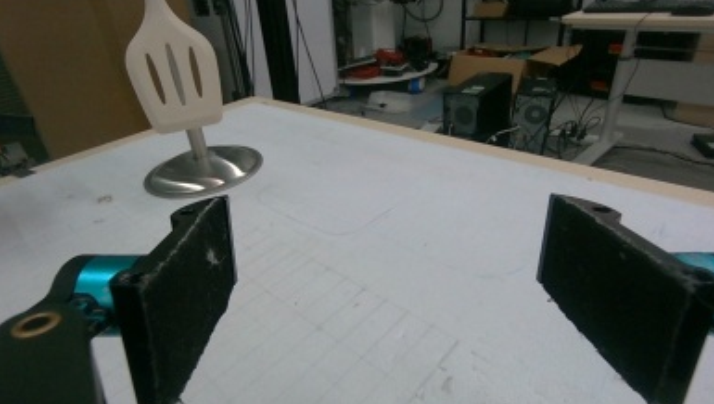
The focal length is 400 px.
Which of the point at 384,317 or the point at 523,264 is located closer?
the point at 384,317

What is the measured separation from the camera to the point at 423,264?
1.051ft

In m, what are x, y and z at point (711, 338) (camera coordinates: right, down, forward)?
(0.210, 0.081, 0.244)

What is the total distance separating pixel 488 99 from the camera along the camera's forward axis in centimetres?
176.3

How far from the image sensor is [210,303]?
85 mm

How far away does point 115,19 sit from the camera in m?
1.712

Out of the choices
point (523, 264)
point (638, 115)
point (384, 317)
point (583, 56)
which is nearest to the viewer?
point (384, 317)

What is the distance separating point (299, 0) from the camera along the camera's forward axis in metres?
2.504

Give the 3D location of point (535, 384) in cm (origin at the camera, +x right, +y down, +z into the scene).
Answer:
(9.9, 10.2, 22.5)

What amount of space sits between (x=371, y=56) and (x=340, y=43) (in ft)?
0.902

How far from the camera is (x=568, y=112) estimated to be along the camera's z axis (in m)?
2.353

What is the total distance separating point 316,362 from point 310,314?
42 millimetres

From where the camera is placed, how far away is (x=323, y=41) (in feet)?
8.896

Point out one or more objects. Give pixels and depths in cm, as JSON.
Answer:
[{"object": "slotted blade", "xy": [173, 75], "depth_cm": 44.0}]

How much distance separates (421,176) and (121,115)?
73.37 inches

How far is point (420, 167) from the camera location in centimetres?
47.0

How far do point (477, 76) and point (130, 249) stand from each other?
6.163ft

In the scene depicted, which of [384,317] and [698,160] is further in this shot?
[698,160]
